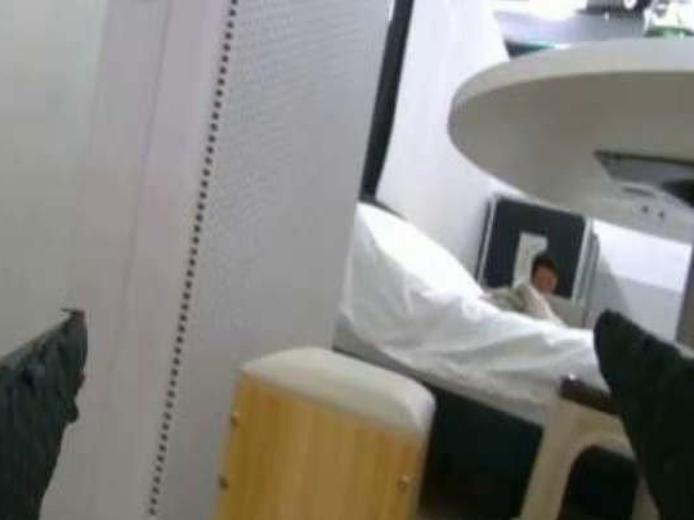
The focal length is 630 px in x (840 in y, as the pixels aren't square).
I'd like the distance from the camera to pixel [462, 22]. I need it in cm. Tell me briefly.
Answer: 377.5cm, roughly.
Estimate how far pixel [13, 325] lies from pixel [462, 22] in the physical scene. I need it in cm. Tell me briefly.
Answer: I'd say 301.5cm.
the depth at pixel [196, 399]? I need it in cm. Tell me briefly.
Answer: The depth is 102.9cm.
